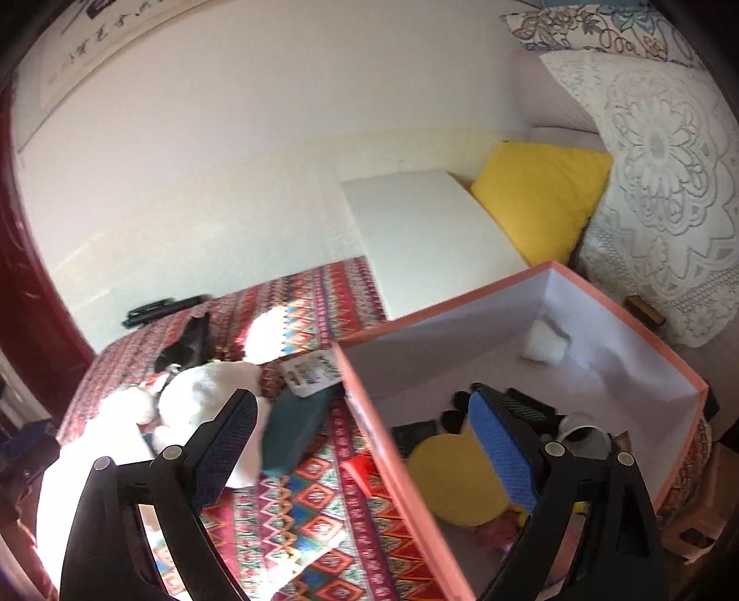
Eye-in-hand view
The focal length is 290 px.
Prompt: Please tell me whether the point at (523,208) or the point at (370,548) is farther from the camera.
Response: The point at (523,208) sits farther back.

Prompt: Please tell me whether the point at (366,314) or the point at (247,171) is farther from the camera.
Response: The point at (247,171) sits farther back.

Prompt: Please tell me whether the point at (345,286) or the point at (446,305) is farther from the camera.
Response: The point at (345,286) sits farther back.

Prompt: Distance of the point at (126,340) from the lens?
Response: 62.1 centimetres, roughly.

Prompt: The point at (247,171) and the point at (370,548): distance?
Response: Close to 77.1 centimetres.

